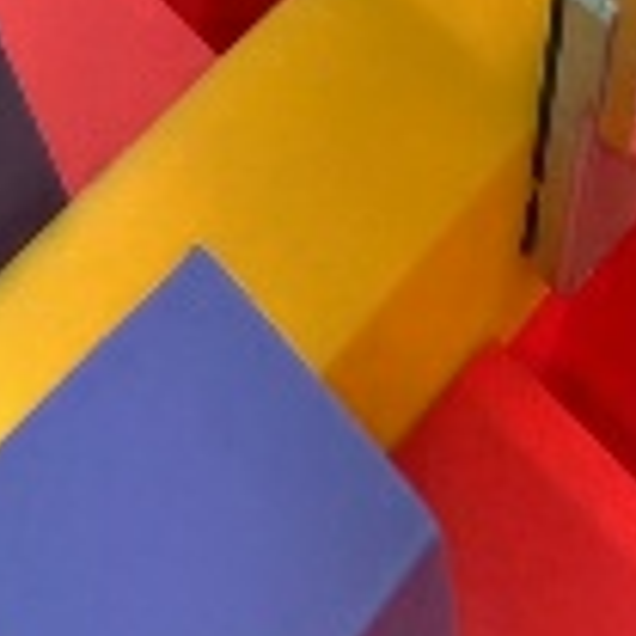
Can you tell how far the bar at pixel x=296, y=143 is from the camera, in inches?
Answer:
4.7
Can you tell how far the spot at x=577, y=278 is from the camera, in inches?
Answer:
5.0
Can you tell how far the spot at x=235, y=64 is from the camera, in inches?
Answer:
5.0
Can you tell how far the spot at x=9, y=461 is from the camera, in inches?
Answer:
3.1
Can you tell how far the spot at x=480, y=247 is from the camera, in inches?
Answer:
4.8
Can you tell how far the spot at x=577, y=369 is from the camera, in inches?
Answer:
7.1
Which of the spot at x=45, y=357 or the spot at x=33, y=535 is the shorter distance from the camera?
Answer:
spot at x=33, y=535
